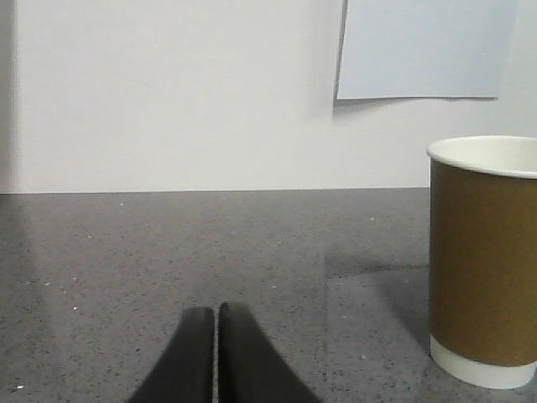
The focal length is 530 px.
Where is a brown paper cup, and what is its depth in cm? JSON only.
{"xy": [501, 190], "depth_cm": 27.0}
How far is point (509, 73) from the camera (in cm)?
65.8
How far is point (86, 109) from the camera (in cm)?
66.0
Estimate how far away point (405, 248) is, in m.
0.506
